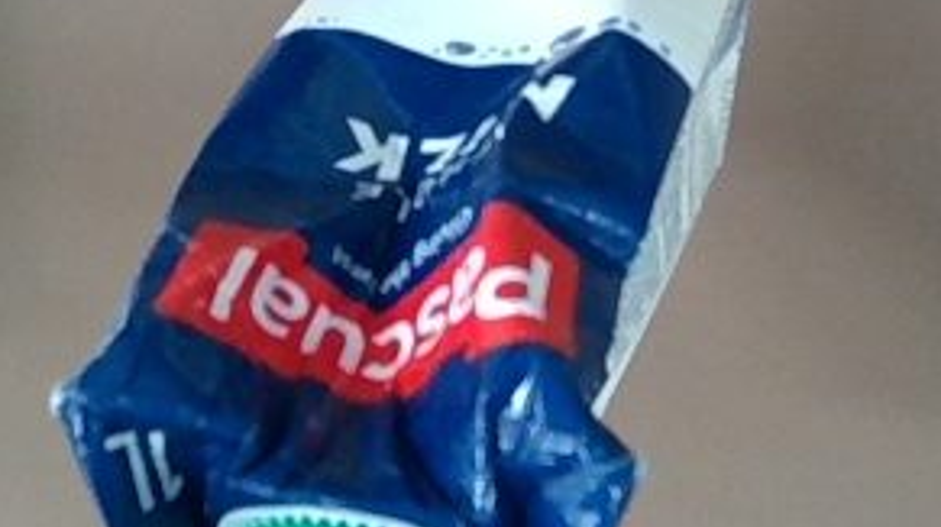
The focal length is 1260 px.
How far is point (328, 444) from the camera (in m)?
0.12
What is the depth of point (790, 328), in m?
0.42
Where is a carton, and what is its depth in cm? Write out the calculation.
Location: (451, 250)
Endpoints: (134, 292), (601, 409)
Size in pixels = sqrt((601 - 134)^2 + (409 - 292)^2) = 481 px
True size ≈ 4.9 cm
Distance = focal length * true size / size in pixels = 1260 * 4.9 / 481 = 12.8 cm
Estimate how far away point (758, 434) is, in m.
0.44
